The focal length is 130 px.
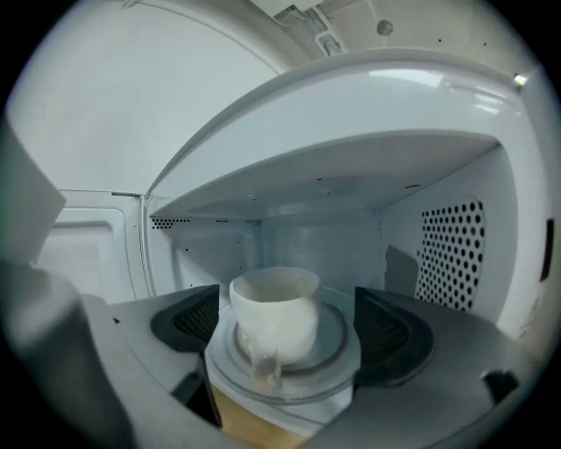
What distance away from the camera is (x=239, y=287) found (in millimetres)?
133

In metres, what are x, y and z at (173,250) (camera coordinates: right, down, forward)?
(-0.168, 0.040, 0.166)

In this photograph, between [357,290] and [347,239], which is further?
[347,239]

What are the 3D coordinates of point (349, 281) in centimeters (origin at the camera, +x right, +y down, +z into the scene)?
(14.5, 12.8, 26.2)

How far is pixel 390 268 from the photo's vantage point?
0.147m

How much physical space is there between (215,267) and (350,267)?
0.933ft

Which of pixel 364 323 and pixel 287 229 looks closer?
pixel 364 323

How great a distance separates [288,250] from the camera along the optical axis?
13.09 inches

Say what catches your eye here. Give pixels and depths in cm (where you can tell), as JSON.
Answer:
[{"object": "white cup", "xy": [273, 317], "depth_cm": 9.2}, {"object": "glass turntable", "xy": [337, 351]}]

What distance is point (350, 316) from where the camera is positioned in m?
0.181

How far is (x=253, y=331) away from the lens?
0.311 ft

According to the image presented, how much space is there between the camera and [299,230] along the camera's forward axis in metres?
0.316

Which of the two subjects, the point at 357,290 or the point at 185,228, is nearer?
the point at 357,290

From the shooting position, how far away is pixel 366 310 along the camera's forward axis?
60 mm

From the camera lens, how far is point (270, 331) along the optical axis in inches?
3.60

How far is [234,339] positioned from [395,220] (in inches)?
10.34

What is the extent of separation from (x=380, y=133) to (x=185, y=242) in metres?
0.254

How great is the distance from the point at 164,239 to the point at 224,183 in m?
0.174
